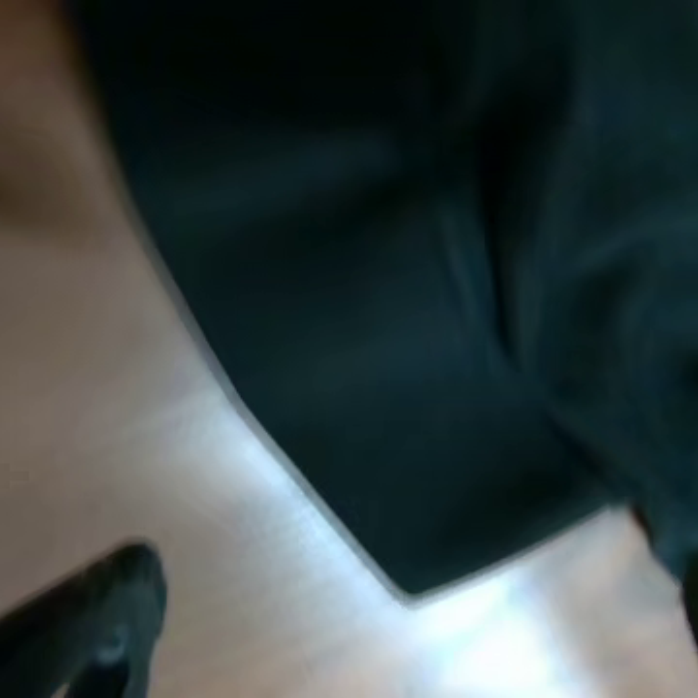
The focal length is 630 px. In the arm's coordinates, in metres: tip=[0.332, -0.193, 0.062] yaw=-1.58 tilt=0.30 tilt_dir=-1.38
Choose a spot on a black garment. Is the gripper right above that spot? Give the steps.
Black garment: at (602, 249)
Going straight down, the gripper lands at: (341, 380)
Gap right in the picture ≈ 0.069 m
Gap up in the picture ≈ 0.030 m
Picture right, in the arm's axes = (cos(yaw), sin(yaw)) = (cos(-1.58), sin(-1.58)) = (-0.009, -1.000)
Picture up, in the arm's axes = (-sin(yaw), cos(yaw)) = (1.000, -0.009)
Move = gap right × picture right + gap up × picture up = 0.069 × (-0.009, -1.000) + 0.030 × (1.000, -0.009) = (0.029, -0.069) m
Target = tip + move = (0.332, -0.193) + (0.029, -0.069) = (0.361, -0.262) m
Length of the move = √(0.029² + (-0.069)²) = 0.075 m
Lined up (within 0.02 m)? 0.075 ≥ 0.02, so no
